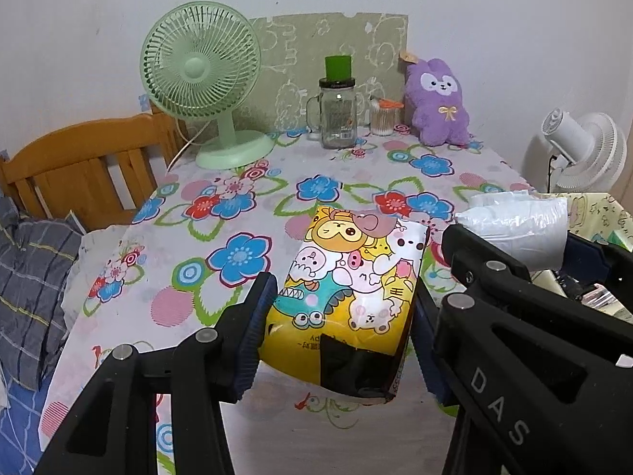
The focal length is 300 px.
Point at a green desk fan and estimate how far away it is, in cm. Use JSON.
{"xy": [199, 62], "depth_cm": 39.5}
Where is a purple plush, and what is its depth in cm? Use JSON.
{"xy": [440, 116], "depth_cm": 58.9}
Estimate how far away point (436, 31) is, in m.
0.61
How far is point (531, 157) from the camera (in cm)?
83.4
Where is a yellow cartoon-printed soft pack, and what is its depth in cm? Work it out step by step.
Pixel: (338, 319)
Endpoints: (283, 284), (410, 316)
Span in the image = sqrt((410 - 283)^2 + (316 - 284)^2) = 131 px
Physical span ≈ 4.6 cm
Distance from the camera = focal length * physical span / span in the image = 300 * 4.6 / 131 = 10.5 cm
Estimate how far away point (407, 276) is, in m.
0.10
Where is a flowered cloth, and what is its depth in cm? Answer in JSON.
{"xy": [196, 244], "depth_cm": 36.8}
